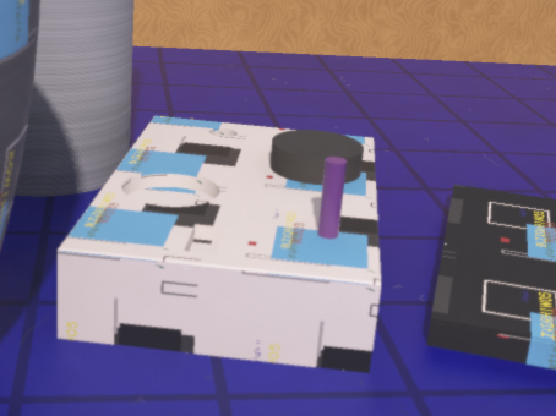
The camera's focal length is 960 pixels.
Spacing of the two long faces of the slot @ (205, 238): 0.4 inches
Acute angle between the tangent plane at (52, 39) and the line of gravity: 0 deg
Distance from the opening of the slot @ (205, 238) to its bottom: 0.2 inches
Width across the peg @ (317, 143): 1.3 inches
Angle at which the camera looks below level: 22 deg
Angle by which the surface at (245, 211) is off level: 0 deg
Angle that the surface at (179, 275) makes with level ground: 90 deg
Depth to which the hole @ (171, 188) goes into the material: 0.2 inches
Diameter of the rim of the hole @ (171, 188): 1.3 inches
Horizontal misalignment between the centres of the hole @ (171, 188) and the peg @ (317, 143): 2.3 inches
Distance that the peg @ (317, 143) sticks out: 0.4 inches
